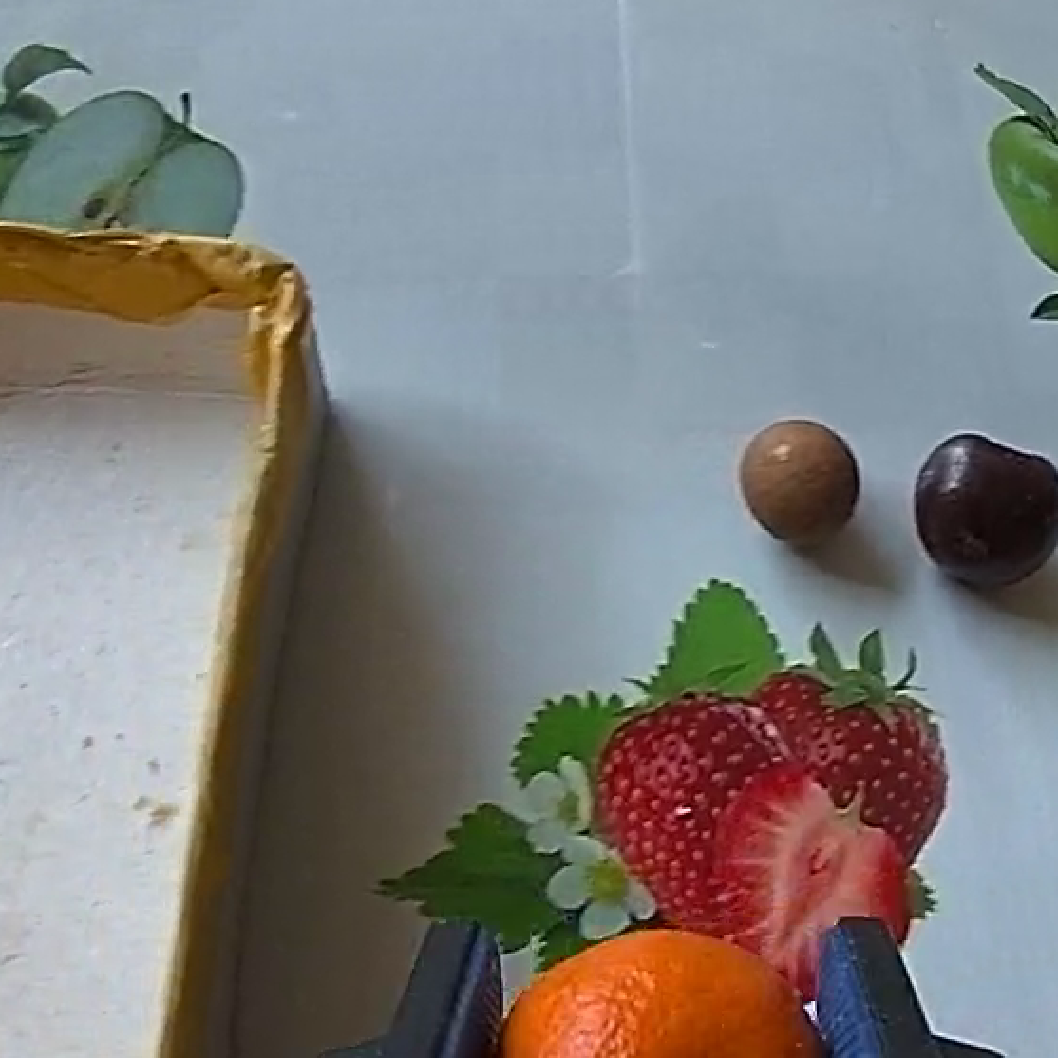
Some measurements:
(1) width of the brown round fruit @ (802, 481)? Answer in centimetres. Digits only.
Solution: 2.2
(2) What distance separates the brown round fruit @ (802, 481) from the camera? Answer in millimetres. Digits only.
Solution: 203
